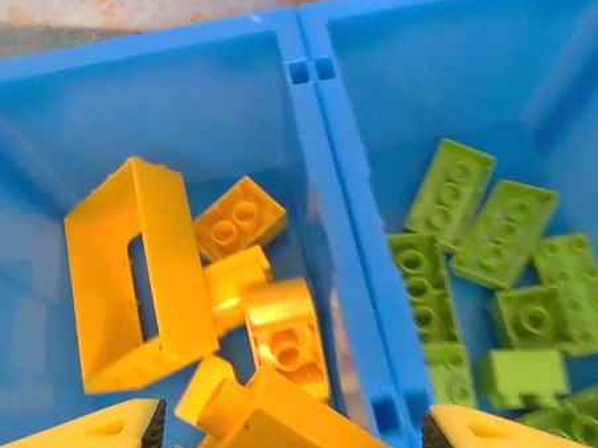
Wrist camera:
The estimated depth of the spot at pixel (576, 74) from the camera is 0.270 meters.
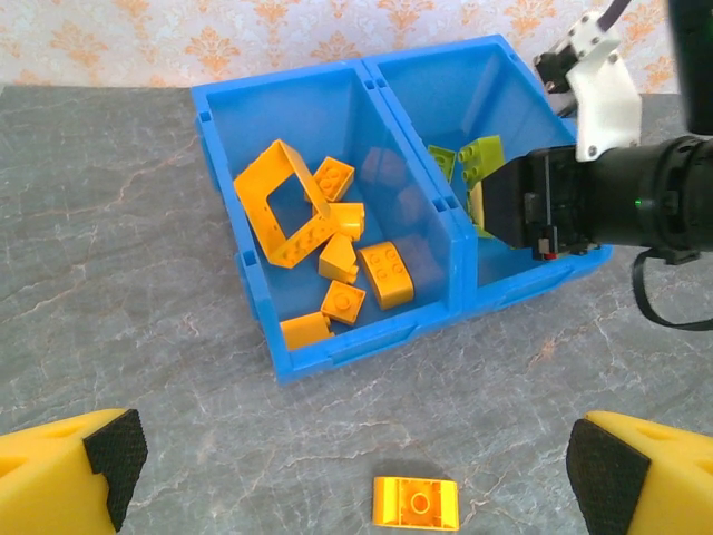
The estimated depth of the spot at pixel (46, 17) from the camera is 0.451 meters.
